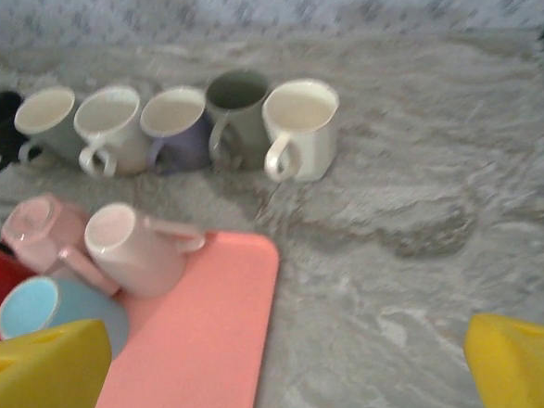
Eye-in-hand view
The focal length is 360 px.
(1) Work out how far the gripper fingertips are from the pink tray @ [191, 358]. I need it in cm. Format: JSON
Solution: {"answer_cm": 32.5}
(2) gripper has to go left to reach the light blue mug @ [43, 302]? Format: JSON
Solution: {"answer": true}
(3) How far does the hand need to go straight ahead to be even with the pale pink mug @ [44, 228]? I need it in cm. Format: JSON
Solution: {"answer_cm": 23.9}
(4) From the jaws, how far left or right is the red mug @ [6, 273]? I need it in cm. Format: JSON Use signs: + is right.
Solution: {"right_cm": -29.7}
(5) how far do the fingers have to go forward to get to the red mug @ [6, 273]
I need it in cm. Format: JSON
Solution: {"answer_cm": 24.3}
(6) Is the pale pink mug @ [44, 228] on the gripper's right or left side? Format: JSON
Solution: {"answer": "left"}
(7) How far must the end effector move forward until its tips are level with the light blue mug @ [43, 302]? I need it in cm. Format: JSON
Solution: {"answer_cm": 18.0}
